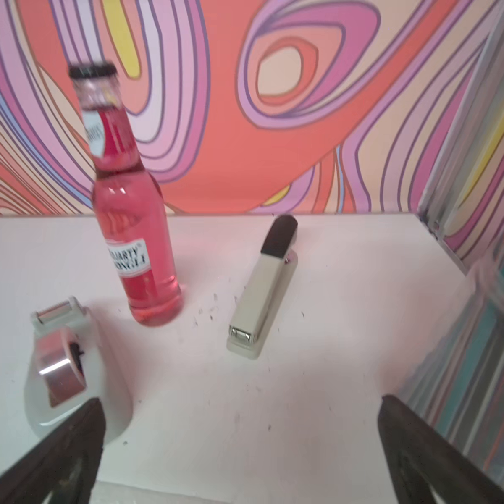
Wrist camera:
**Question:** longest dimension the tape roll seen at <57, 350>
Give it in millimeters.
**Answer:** Roughly 48 millimeters at its longest.

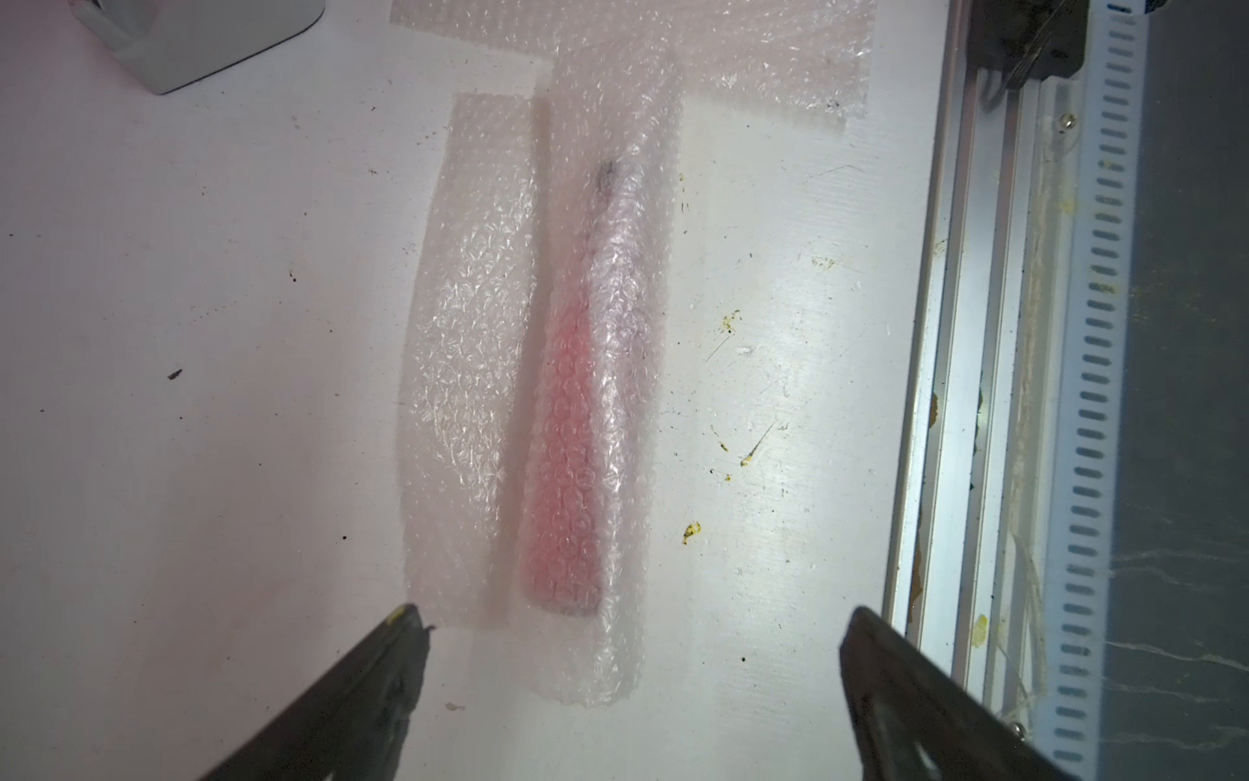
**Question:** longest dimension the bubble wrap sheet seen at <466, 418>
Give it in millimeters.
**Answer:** Roughly 296 millimeters at its longest.

